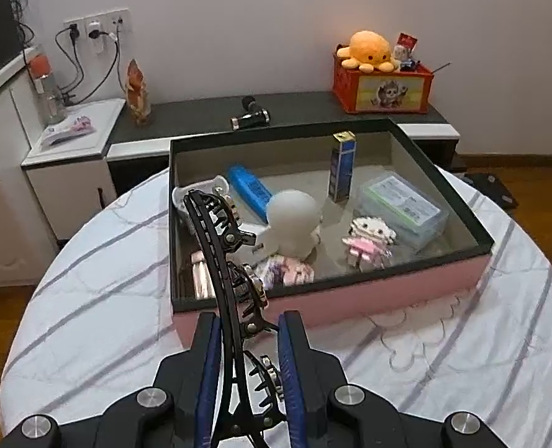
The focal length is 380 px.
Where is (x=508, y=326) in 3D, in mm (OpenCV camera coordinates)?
(218, 94, 299)

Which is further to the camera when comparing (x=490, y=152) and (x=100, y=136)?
(x=490, y=152)

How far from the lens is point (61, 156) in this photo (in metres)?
1.04

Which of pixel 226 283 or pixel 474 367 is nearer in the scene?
pixel 226 283

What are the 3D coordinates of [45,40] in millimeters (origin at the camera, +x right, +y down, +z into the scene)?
(-831, -682, 1096)

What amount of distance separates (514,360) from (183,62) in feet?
4.38

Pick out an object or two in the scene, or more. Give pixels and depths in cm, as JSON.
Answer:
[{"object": "blue carton", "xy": [341, 166], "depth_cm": 39.3}, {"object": "doll", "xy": [366, 239], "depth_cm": 35.0}, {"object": "black hair clip", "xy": [223, 275], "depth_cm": 12.5}, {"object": "pink box", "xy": [334, 301], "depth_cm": 29.3}]

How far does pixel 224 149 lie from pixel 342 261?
19.4cm

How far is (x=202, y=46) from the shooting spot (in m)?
1.25

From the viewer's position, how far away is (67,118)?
120.5 cm

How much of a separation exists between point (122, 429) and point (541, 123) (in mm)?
2225

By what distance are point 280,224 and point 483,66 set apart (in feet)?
5.23

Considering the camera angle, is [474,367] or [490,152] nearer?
[474,367]

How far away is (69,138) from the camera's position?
1.10 m

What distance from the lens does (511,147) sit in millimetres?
1724

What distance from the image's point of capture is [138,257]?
364 mm

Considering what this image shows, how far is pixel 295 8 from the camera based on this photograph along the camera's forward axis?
3.945 feet

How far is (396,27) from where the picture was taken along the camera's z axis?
1.28 m
